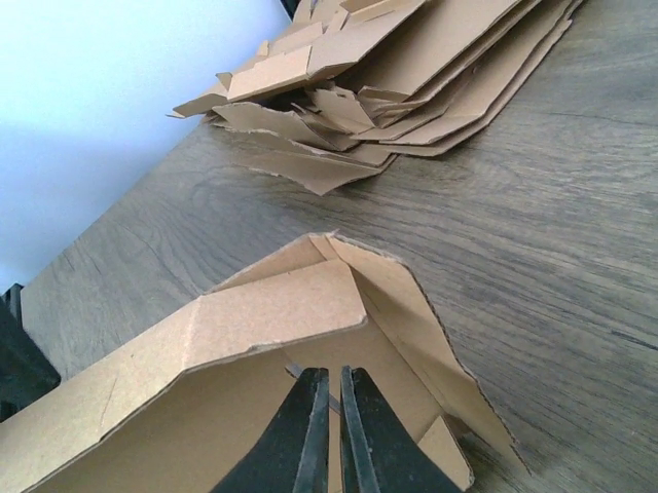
[request] How far is it from the surface at (219,200) over to the surface at (371,60) in m?
[reply] Roughly 0.234 metres.
[request] Please tell me the depth of the surface at (548,435) as seen from the camera. Report lengths in m.
[reply] Roughly 0.160 metres.
[request] Let me know the depth of the surface at (546,196). Report lengths in m.
[reply] Roughly 0.236 metres.
[request] Let me check the distance from the surface at (294,287) to the surface at (546,196). Report lengths in m.
[reply] Roughly 0.202 metres.
[request] Depth of the surface at (294,287) from the viewer in m?
[reply] Roughly 0.095 metres.
[request] What distance separates the surface at (548,435) from the surface at (301,270) in m?
[reply] Roughly 0.134 metres.
